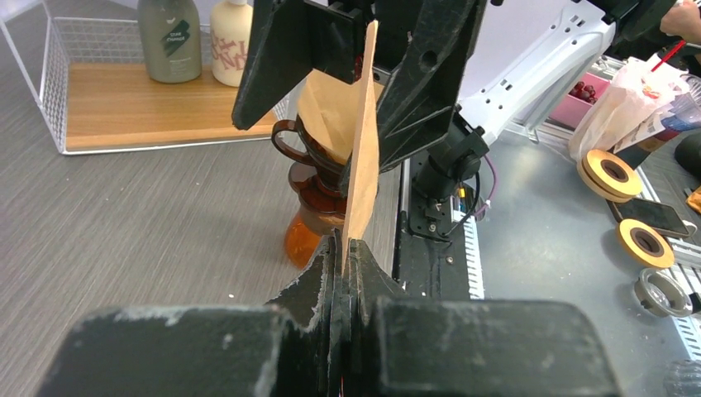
Prompt: How far is the surface at (485, 231) from where the picture was taken in metres?
Response: 0.583 m.

Prompt: Let me know the depth of the surface at (204, 289). (Unit: metres)
Response: 0.410 m.

Prompt: Camera distance of the surface at (64, 220) in metres?
Response: 0.416 m.

Prompt: How far into the scene is the surface at (600, 242), counting from the camera in metres?
Response: 0.640 m.

Prompt: At what distance from the camera does the surface at (18, 23) appear in metres?
Response: 0.596 m.

